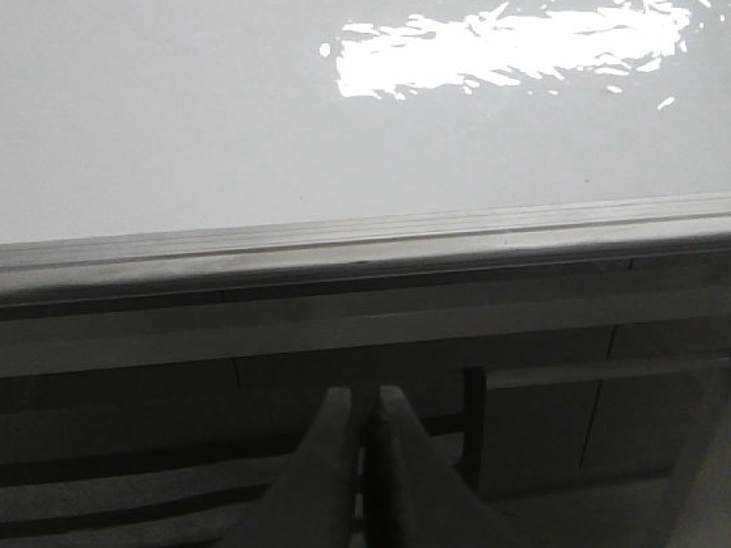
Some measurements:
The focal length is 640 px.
the spot at pixel (381, 510) depth from viewpoint - 90 millimeters
measured depth of the spot at pixel (283, 337) - 273 millimeters
the spot at pixel (182, 109) depth value - 250 millimeters
camera depth of the spot at pixel (283, 173) - 249 millimeters
the spot at pixel (324, 253) camera range - 241 millimeters
the spot at pixel (249, 211) camera depth - 247 millimeters
